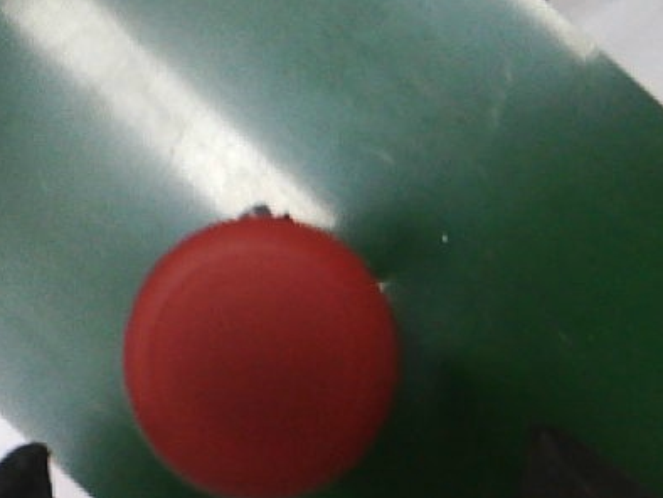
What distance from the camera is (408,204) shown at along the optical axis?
188 mm

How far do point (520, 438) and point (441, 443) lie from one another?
1.8 cm

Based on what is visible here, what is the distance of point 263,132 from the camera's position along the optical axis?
188 millimetres

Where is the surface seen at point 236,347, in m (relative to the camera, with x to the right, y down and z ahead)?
(-0.014, 0.015, 0.123)

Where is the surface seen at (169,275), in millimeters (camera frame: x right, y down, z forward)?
(-25, 4, 126)

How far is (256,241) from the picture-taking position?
126mm

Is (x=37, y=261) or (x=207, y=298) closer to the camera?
(x=207, y=298)

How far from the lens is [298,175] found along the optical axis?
0.616 ft

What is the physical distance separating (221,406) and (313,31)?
0.099 m

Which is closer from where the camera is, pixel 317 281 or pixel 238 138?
pixel 317 281

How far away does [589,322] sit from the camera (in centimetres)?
18.8

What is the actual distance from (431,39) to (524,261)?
0.054 meters

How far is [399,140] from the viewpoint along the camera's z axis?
0.188m

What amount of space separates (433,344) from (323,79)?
6.4 centimetres

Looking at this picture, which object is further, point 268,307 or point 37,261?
point 37,261

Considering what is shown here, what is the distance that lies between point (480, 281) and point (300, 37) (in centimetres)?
6.8

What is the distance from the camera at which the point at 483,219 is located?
0.188 metres

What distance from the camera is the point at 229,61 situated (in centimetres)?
18.8

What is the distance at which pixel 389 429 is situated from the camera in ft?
0.615

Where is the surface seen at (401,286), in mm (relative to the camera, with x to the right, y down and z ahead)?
(16, 9, 188)
